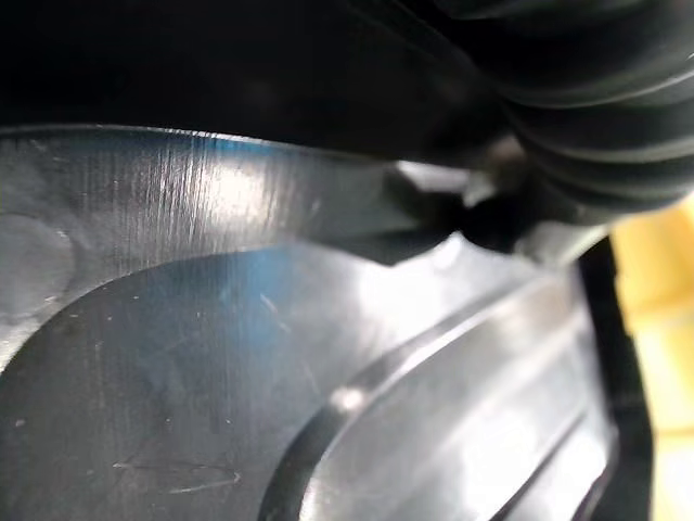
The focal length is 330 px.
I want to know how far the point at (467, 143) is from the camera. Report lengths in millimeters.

102

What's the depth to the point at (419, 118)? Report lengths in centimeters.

9.1

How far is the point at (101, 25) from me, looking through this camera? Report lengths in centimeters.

5.3

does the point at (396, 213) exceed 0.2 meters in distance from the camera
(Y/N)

N

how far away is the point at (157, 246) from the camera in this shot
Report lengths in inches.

2.6

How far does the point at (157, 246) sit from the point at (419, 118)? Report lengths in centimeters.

7.3

